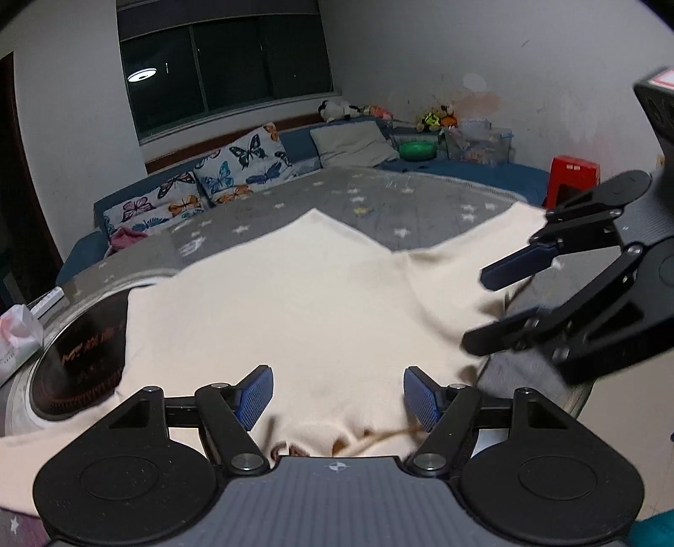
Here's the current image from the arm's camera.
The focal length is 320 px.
How far away from the viewer does the spot at column 517, row 97 sit?
1.50 meters
Quick sanity check: the spot at column 169, row 245 more than 0.94 meters out from the camera? (yes/no)
No
Need depth of the spot at column 231, row 149 from the camera.
1.72 meters
What is the depth value of the spot at column 404, row 58?
1.99 meters
Identify whichever of the spot at column 497, row 220 and the spot at column 199, row 362 lies farther from the camera.
The spot at column 497, row 220
Tell me if the spot at column 416, row 85 is nearer to the camera than 3 meters. (yes/no)
Yes
How far does the spot at column 231, row 149 sit from the spot at column 199, row 362?
1.87 meters
Find the real distance, not the image one, between the spot at column 416, row 85 and the spot at column 497, row 220.
2.42 meters
